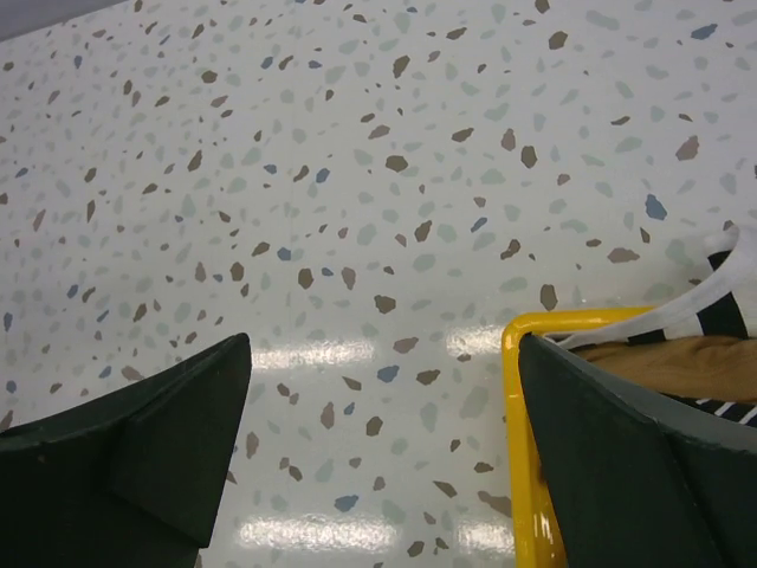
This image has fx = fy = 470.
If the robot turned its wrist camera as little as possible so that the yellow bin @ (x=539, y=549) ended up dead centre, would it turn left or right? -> Right.
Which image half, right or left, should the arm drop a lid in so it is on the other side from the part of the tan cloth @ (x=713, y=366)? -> Left.
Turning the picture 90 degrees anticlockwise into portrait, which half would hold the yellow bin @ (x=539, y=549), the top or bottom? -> Top.
